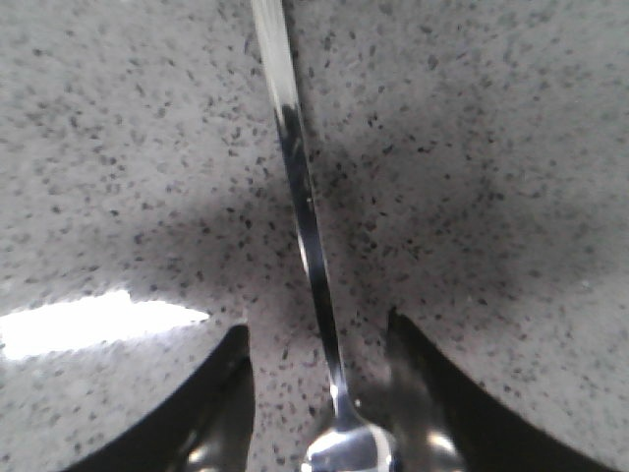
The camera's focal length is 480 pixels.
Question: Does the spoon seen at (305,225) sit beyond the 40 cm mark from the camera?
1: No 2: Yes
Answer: 1

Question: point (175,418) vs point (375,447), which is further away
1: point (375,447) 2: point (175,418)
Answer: 1

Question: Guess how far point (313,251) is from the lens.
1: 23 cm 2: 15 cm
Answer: 2

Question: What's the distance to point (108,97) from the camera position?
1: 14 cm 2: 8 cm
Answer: 1

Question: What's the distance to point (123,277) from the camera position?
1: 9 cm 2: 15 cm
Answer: 2

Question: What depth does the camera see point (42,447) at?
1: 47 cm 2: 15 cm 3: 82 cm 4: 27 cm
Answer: 2

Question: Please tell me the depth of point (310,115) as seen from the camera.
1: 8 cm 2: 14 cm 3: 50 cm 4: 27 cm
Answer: 2

